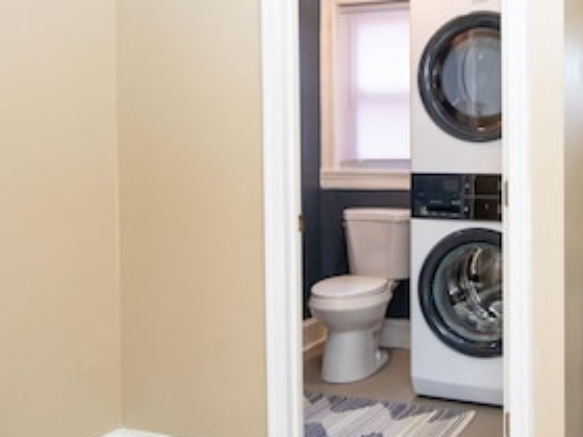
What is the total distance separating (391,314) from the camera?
4.66 m

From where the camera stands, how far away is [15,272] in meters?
2.55

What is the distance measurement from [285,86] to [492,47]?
1339mm

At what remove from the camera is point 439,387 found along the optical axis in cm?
370

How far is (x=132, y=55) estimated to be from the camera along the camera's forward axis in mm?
2859

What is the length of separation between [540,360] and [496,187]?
1.33 m

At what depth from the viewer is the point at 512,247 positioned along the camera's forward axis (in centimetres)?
230

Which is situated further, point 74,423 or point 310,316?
point 310,316

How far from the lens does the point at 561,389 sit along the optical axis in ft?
7.45

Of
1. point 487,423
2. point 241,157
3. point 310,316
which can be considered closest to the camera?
point 241,157

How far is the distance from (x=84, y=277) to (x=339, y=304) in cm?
147

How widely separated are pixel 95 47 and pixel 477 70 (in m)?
1.71

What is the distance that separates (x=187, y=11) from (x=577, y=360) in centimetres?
177

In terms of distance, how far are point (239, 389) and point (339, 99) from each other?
8.00ft

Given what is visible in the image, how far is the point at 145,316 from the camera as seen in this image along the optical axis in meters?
2.92

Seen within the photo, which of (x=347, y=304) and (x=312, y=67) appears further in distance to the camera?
(x=312, y=67)

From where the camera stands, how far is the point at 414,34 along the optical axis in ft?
12.0

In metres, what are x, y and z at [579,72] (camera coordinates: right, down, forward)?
(0.95, -0.48, 2.48)

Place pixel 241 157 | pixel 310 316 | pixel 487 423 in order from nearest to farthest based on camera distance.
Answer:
1. pixel 241 157
2. pixel 487 423
3. pixel 310 316

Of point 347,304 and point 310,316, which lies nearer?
point 347,304

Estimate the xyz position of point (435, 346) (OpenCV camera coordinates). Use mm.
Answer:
(688, 605, 3697)

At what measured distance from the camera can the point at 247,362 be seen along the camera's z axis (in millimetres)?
2750

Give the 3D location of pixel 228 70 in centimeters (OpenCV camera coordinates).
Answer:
(-21, -50, 269)
